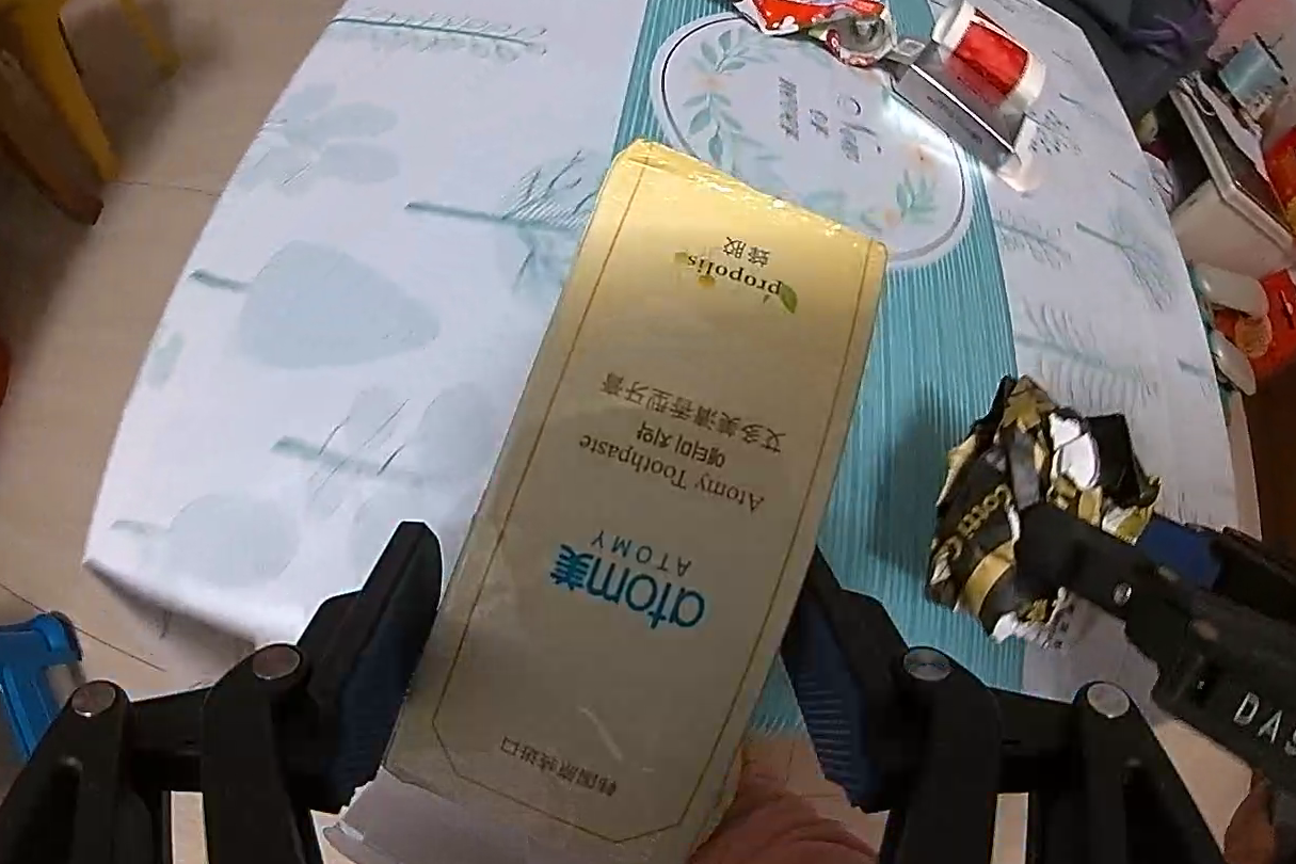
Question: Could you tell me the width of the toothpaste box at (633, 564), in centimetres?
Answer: 5 centimetres

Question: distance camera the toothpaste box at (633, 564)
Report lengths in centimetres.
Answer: 9 centimetres

